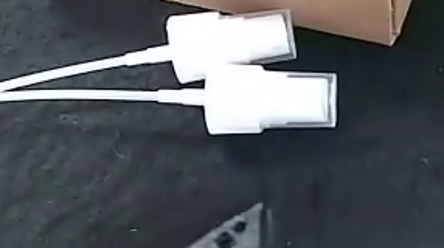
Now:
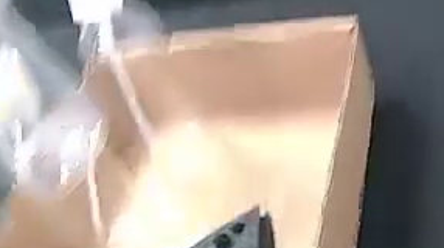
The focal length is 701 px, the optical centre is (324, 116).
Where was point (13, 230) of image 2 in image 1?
out of view
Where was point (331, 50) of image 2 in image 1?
out of view
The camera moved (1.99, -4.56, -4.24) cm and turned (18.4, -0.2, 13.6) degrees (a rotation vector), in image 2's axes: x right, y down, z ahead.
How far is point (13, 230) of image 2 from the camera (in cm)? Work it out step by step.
In image 1: out of view, so can't triangulate
Depth by eye ~ 31.1 cm
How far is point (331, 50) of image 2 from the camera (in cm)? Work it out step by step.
In image 1: out of view, so can't triangulate
Depth by eye ~ 34.9 cm
